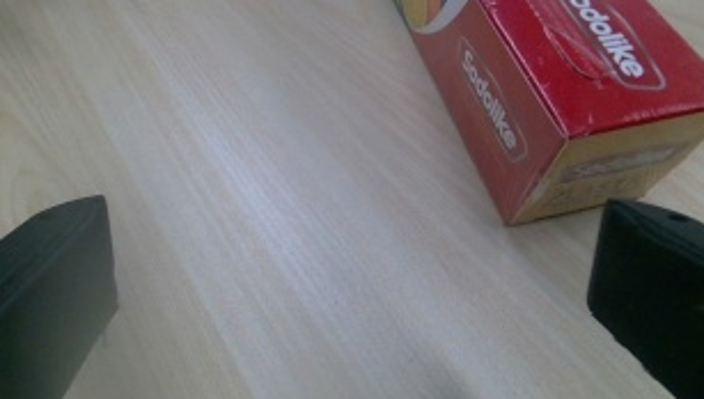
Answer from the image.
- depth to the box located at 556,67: 15 centimetres
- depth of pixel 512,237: 17 centimetres
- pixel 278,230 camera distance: 17 centimetres
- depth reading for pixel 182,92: 20 centimetres
